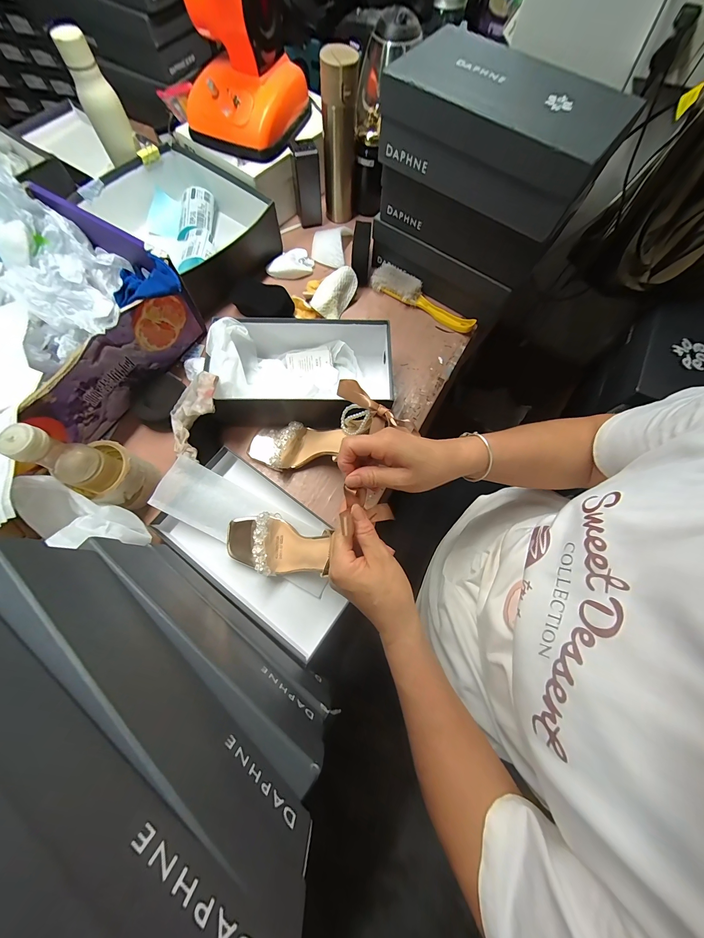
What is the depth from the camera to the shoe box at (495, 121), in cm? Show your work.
Edges: (385, 69), (597, 174)
Real size across the view ≈ 32.5 cm
Size in the image = √((597 - 385)² + (174 - 69)²) = 237 px
Focal length ≈ 300 px
Distance = focal length · real size / size in the image = 300 · 32.5 / 237 = 41.1 cm
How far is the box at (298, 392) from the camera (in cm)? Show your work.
Edges: (203, 368), (392, 372)
Real size across the view ≈ 32.2 cm
Size in the image = √((392 - 203)² + (372 - 368)²) = 189 px
Distance = focal length · real size / size in the image = 300 · 32.2 / 189 = 51.1 cm
